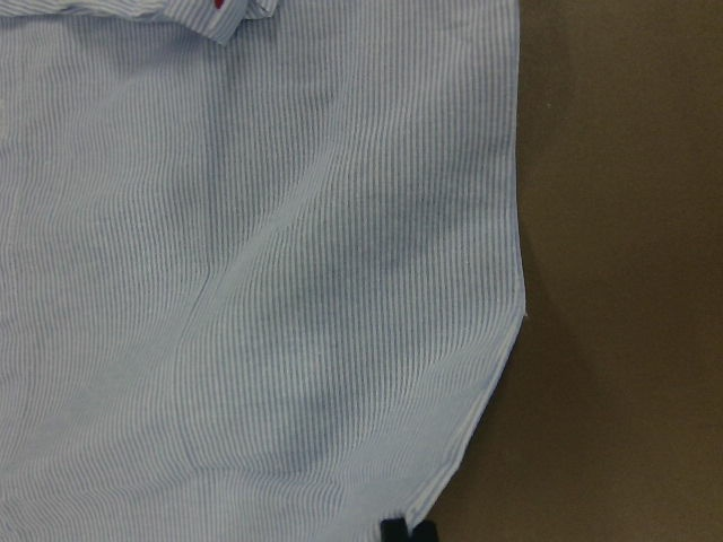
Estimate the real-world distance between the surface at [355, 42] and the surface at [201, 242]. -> 11.5 centimetres
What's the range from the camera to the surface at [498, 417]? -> 22.4 centimetres
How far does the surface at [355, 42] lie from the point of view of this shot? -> 23.3 centimetres
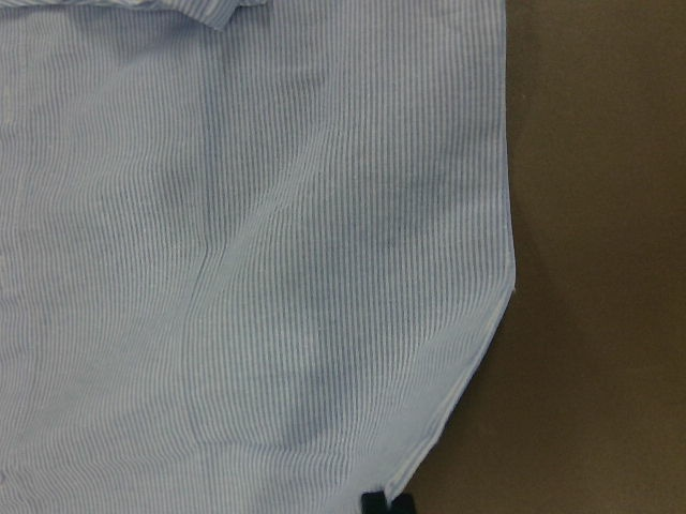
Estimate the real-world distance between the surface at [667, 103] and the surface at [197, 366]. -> 23.3 centimetres
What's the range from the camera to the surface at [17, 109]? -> 26.8 centimetres
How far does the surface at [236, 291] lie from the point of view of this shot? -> 22.2 centimetres
